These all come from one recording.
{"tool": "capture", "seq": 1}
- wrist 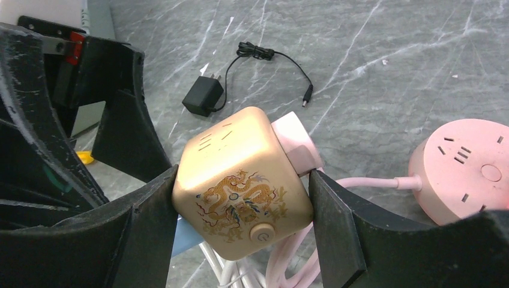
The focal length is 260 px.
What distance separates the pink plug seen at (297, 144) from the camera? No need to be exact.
135 mm
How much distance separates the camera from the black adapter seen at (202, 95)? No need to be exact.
348 mm
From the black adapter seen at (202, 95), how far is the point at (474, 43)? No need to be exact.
335 mm
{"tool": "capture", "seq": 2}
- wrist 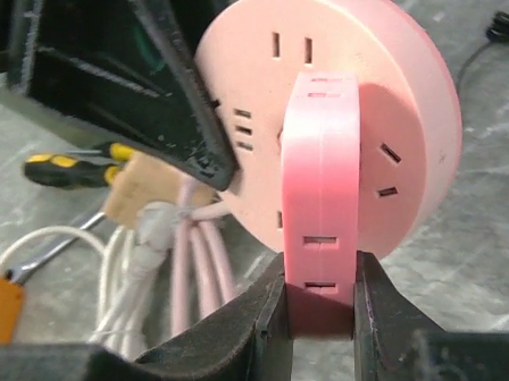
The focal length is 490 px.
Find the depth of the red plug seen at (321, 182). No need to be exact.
106 mm
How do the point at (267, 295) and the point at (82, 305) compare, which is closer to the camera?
The point at (267, 295)
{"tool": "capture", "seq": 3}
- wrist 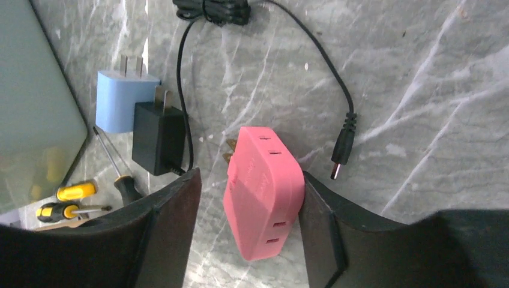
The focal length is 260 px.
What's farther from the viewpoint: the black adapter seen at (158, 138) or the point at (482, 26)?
The black adapter seen at (158, 138)
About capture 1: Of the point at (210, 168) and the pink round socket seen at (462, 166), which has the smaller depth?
The point at (210, 168)
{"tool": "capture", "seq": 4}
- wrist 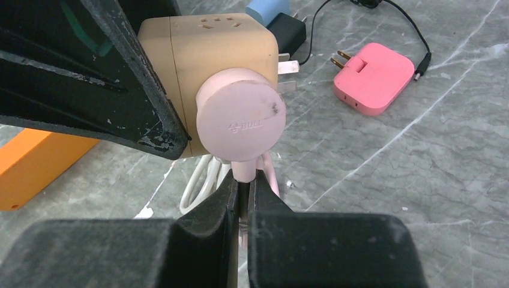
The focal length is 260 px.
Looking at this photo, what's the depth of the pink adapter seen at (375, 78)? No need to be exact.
244 mm
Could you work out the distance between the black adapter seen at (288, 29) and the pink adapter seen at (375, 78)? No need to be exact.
102 mm
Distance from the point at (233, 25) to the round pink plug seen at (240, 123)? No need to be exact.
47 mm
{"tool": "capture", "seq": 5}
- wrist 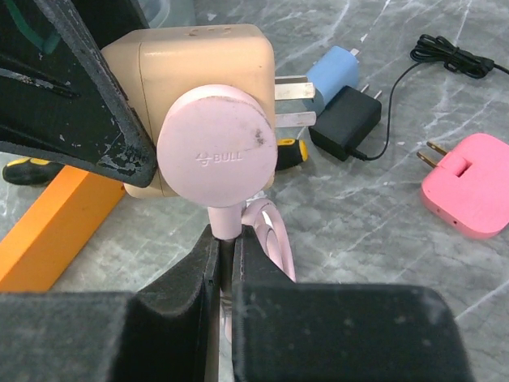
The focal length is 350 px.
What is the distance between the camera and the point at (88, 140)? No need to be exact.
110 mm
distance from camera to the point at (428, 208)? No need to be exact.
253 mm
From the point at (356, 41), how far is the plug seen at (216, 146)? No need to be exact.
288 mm
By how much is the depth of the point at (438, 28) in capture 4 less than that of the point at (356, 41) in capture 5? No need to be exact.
67 mm
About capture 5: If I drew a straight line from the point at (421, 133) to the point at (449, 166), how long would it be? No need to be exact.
43 mm
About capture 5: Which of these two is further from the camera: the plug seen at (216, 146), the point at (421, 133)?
The point at (421, 133)
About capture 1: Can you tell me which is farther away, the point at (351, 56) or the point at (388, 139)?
The point at (351, 56)
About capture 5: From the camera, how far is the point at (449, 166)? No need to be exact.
247 mm
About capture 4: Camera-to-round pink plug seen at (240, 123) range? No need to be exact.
99 mm
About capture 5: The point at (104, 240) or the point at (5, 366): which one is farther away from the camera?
The point at (104, 240)
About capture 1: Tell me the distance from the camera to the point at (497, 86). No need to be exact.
270 mm
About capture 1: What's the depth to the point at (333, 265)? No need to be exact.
105 mm
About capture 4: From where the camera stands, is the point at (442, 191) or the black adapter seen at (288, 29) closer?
The point at (442, 191)
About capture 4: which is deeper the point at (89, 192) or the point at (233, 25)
The point at (89, 192)
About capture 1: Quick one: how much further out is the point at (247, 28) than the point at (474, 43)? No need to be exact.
132 mm
